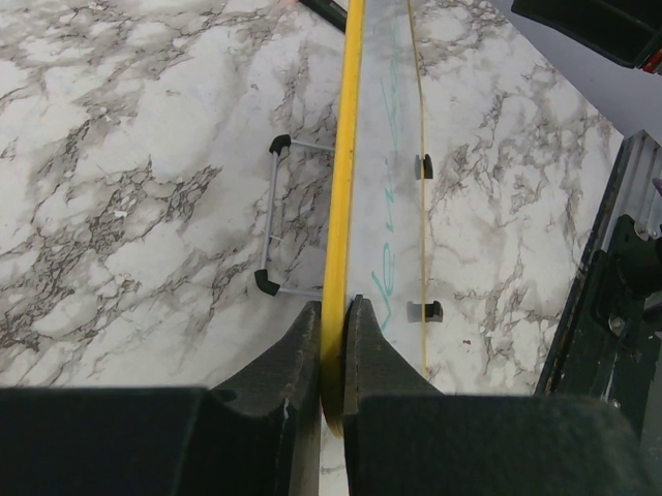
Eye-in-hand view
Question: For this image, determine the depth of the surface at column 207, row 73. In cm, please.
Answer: It's about 43.1 cm away.

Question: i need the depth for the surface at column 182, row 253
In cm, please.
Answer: The camera is 35.9 cm from the surface at column 182, row 253.

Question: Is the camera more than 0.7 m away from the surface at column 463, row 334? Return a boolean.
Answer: false

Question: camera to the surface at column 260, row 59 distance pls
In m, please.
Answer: Its depth is about 0.463 m.

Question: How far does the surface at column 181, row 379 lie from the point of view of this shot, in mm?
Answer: It's roughly 325 mm from the lens.

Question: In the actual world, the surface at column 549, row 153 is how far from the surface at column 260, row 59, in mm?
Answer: My estimate is 408 mm.

